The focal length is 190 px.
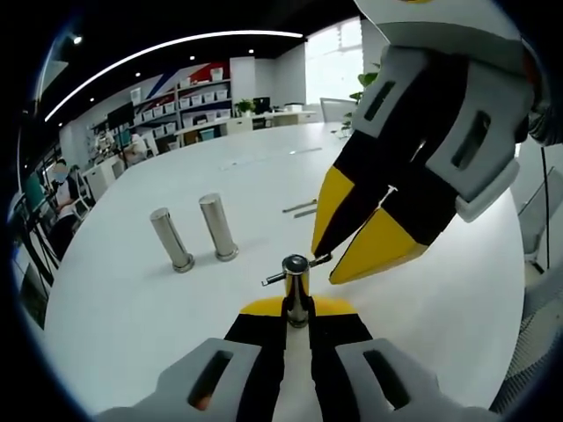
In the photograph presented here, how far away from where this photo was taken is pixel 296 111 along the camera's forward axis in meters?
3.265

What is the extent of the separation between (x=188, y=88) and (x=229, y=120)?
276.4 centimetres

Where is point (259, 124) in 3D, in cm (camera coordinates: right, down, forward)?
(-69.7, -192.8, 355.7)

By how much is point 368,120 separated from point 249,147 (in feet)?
1.898

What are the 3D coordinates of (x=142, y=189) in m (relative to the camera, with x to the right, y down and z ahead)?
(-0.394, -0.068, 0.365)

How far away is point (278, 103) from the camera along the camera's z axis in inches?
186.98

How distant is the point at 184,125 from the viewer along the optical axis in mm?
3781

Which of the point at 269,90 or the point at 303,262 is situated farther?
the point at 269,90

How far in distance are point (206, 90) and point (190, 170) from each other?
4998mm

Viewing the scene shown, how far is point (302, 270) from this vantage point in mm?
90

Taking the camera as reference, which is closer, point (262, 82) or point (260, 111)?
point (260, 111)

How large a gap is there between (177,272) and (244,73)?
222.08 inches

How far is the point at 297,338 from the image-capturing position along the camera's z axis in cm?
10.9

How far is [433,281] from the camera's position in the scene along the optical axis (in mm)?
132

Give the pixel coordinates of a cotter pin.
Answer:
[274,278]

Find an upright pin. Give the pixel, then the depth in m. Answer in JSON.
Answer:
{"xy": [296, 286], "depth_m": 0.092}

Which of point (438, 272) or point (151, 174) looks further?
point (151, 174)

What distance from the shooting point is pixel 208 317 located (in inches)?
4.72

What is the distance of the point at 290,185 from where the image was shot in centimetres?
30.8
